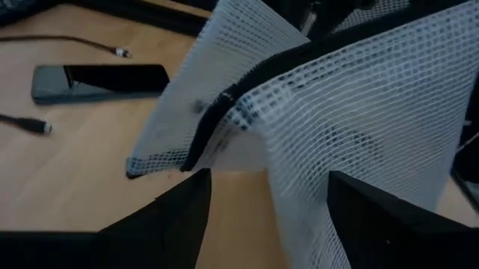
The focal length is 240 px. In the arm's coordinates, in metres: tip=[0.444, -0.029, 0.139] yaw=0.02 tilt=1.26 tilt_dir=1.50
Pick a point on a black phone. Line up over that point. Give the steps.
Black phone: at (65, 83)
Spot straight below the gripper: (263, 178)
Offset right in the picture ≈ -0.213 m
Offset up in the picture ≈ 0.209 m
Picture right, in the arm's axes = (cos(yaw), sin(yaw)) = (cos(0.02), sin(0.02)) = (1.000, 0.020)
Picture up, in the arm's axes = (-sin(yaw), cos(yaw)) = (-0.020, 1.000)
Move = offset right × picture right + offset up × picture up = -0.213 × (1.000, 0.020) + 0.209 × (-0.020, 1.000) = (-0.217, 0.205) m
Goal = tip + move = (0.444, -0.029) + (-0.217, 0.205) = (0.227, 0.176) m
Distance to move = √((-0.217)² + 0.205²) = 0.299 m
Lined up before moving (within 0.02 m)? 0.299 ≥ 0.02, so no
